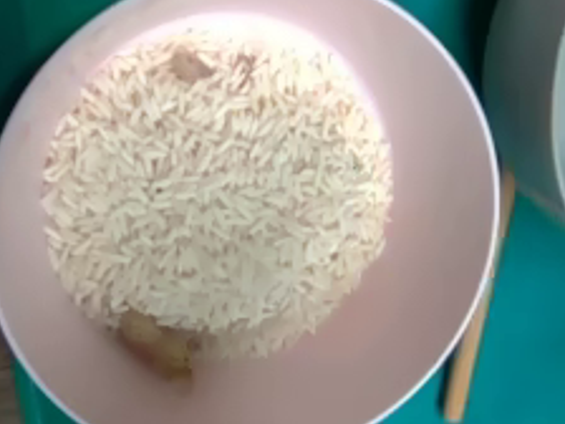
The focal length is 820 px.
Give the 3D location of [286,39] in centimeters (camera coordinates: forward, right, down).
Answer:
(20.7, 0.1, -4.4)

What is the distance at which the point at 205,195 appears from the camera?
21.1 cm

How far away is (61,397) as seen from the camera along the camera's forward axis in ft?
0.614

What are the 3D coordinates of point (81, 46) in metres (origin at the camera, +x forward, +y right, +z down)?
(0.173, -0.043, -0.035)

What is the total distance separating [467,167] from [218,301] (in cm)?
7.4

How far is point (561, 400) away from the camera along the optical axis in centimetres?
28.0

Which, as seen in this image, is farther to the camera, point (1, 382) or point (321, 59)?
point (1, 382)

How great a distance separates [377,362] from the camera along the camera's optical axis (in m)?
0.218

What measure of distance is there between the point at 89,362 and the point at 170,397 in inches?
0.94

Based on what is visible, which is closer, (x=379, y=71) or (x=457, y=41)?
(x=379, y=71)

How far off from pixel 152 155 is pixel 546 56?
0.101 metres

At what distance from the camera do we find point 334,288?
23.1cm

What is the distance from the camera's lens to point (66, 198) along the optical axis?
20.7 cm

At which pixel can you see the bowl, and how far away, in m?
[223,218], 0.213 m

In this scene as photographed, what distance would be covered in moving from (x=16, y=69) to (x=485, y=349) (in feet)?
0.548

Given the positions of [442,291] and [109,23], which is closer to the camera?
[109,23]

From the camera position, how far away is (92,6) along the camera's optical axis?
20.9 cm

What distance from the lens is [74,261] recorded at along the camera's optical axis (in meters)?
0.212
